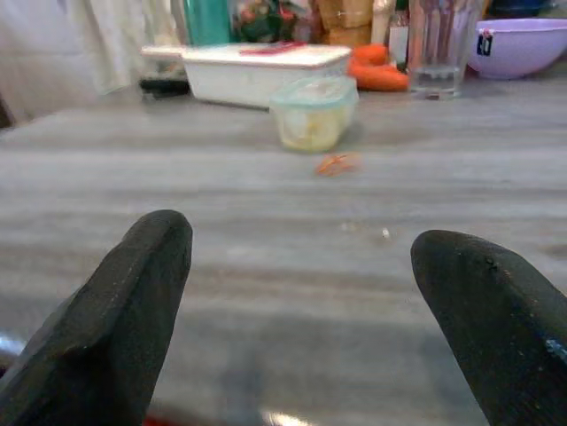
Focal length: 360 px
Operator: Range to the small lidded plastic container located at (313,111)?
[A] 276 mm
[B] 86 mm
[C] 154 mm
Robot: A
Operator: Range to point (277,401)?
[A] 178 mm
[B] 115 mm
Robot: B
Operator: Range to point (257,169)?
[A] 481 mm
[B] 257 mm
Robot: B
